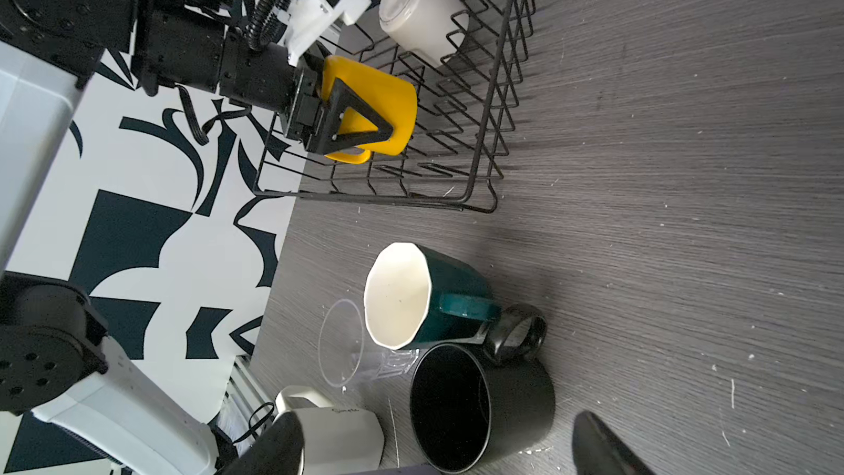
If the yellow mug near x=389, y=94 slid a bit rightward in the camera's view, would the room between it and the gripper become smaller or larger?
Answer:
smaller
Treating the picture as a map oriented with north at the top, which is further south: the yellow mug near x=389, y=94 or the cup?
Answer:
the cup
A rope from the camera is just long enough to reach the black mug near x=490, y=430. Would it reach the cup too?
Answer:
no
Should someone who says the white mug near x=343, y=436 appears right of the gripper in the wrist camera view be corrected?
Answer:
yes
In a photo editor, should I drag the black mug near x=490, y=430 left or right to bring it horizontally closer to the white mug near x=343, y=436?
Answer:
left
